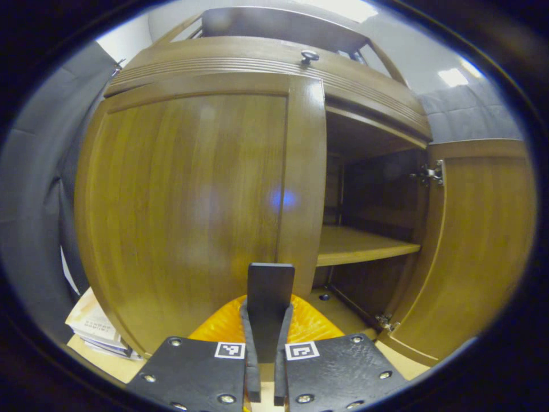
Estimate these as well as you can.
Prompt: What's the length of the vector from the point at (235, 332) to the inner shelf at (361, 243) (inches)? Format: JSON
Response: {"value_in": 11.9}

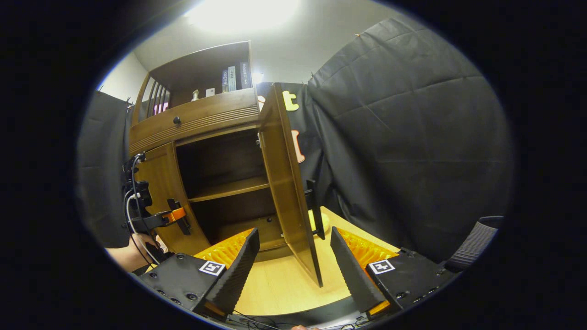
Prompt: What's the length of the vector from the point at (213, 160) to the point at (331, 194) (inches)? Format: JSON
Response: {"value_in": 42.2}

